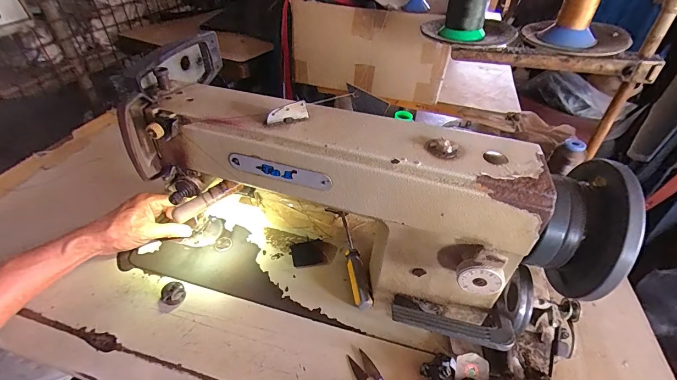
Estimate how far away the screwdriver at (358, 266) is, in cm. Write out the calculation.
Edge pixels: (343, 212), (364, 308)
True size parallel to the image plane ≈ 13.8 cm
Apparent size = sqrt((364 - 343)^2 + (308 - 212)^2) = 98 px
Focal length ≈ 330 px
Distance from the camera = focal length * true size / apparent size = 330 * 13.8 / 98 = 46.5 cm
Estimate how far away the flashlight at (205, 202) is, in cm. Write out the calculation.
Edge pixels: (171, 219), (235, 182)
True size parallel to the image plane ≈ 8.9 cm
Apparent size = sqrt((235 - 171)^2 + (219 - 182)^2) = 74 px
Distance from the camera = focal length * true size / apparent size = 330 * 8.9 / 74 = 39.7 cm
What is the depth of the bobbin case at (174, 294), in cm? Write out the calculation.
Edge pixels: (160, 293), (186, 293)
True size parallel to the image plane ≈ 3.2 cm
Apparent size = 186 - 160 = 26 px
Distance from the camera = focal length * true size / apparent size = 330 * 3.2 / 26 = 40.6 cm
